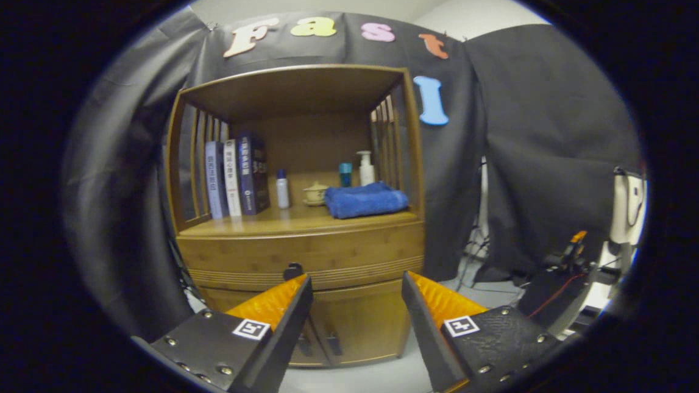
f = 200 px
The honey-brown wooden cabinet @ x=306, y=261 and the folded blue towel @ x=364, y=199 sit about 18.7 centimeters from each other.
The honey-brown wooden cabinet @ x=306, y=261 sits 34.7 centimeters from the camera.
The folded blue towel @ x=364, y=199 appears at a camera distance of 42.3 centimeters.
